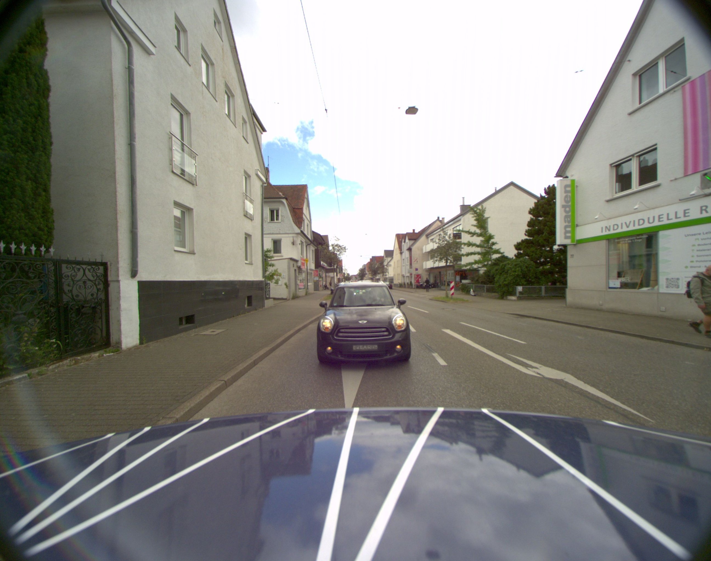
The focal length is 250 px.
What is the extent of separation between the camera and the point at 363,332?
4.25 meters

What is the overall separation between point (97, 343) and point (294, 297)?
52.5 feet

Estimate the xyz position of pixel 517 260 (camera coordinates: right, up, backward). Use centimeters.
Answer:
(1224, 172, -1905)

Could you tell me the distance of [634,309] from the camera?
31.2 ft

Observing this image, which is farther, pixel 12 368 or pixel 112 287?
pixel 112 287

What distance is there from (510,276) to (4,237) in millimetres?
20936

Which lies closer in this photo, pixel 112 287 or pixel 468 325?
pixel 112 287

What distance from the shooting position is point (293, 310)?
1397cm

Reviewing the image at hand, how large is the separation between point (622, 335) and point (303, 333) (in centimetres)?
942

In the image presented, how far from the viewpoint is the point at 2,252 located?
3.75 meters

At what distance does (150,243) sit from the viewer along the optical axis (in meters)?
6.10

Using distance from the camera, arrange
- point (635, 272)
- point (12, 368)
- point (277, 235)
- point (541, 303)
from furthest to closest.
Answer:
point (277, 235) > point (541, 303) > point (635, 272) > point (12, 368)

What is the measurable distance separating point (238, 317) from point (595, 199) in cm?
1646

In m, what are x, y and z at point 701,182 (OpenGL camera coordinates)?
(10.65, 3.12, -7.71)

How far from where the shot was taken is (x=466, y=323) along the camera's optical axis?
31.1 feet

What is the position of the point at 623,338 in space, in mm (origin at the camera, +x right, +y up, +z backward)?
(7424, -1523, -6945)

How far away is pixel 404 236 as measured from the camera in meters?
51.3

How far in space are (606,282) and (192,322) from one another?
15966 millimetres

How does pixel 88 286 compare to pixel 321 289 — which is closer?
pixel 88 286

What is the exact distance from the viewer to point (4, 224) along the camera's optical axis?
3756mm

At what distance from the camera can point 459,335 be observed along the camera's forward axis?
7.43 m

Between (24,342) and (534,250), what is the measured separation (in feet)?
73.4

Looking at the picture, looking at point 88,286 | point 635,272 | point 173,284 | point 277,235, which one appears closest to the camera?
point 88,286
